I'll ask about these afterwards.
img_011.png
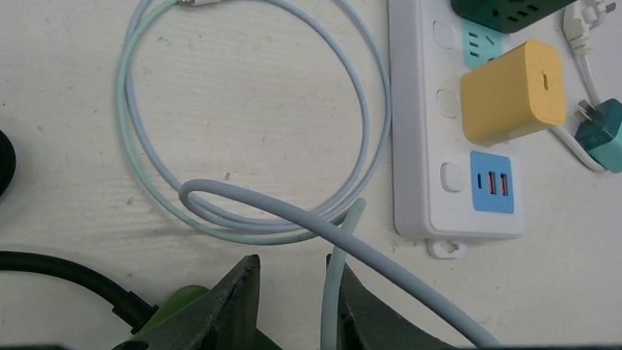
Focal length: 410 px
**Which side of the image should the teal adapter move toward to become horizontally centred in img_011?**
left

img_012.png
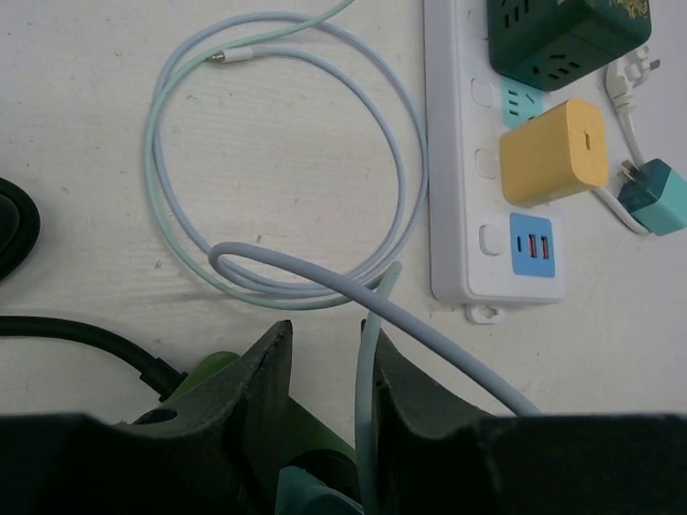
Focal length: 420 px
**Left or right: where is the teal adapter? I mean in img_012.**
right

